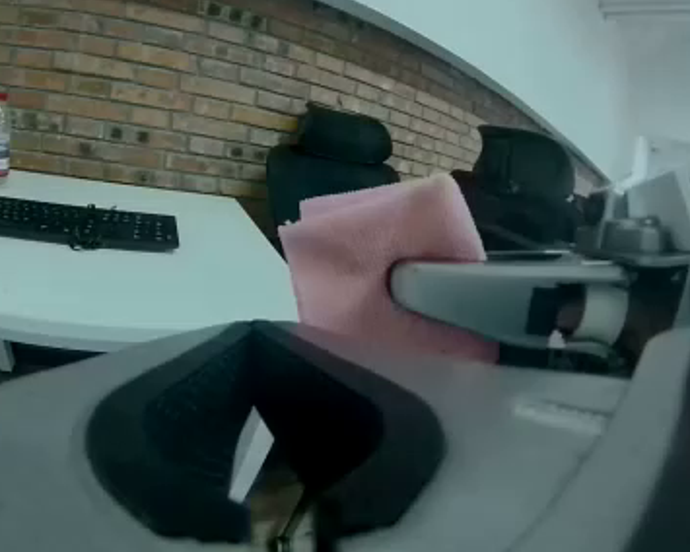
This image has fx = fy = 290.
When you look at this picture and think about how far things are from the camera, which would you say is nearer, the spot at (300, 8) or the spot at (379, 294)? The spot at (379, 294).
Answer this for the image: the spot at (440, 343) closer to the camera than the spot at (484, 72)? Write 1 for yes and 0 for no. 1
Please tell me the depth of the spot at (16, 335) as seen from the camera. About 8 inches.
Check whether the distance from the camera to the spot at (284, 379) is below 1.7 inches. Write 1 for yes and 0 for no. 0
